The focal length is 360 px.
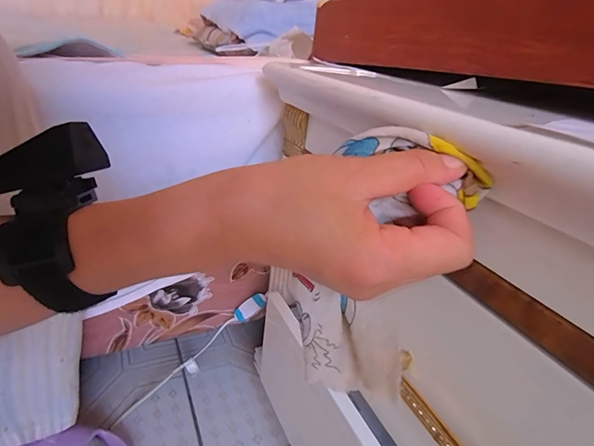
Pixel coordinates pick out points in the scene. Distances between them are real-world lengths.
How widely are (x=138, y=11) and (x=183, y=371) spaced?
1.574 meters

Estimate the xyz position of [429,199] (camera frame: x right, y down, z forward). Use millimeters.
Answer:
(68, -12, 197)

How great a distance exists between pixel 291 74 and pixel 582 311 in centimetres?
29.4

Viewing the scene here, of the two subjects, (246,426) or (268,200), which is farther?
(246,426)

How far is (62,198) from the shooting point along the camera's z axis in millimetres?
192

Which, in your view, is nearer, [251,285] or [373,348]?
[373,348]

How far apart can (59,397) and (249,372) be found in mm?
298

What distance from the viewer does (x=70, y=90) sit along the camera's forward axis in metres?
0.393

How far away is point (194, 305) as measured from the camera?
52.1 centimetres

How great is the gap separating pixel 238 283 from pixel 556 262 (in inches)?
16.55

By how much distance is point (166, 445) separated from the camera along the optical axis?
49.4 cm

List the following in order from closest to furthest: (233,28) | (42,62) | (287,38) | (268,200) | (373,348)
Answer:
(268,200) → (373,348) → (42,62) → (287,38) → (233,28)

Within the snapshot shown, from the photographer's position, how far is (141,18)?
1527 mm

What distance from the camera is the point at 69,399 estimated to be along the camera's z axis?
41.9cm

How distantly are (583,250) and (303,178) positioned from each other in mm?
128

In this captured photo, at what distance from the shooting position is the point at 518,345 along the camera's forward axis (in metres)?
0.213

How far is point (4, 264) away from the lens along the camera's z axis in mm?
168

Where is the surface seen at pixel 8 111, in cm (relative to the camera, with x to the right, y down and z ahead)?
(-22.5, -8.7, 26.0)

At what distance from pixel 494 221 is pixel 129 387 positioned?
58.7 centimetres

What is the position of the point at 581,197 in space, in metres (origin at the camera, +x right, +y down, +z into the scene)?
(0.116, -0.010, 0.160)

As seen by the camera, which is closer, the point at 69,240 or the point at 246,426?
the point at 69,240

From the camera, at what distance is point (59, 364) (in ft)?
1.254

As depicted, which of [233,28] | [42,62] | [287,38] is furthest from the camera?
[233,28]
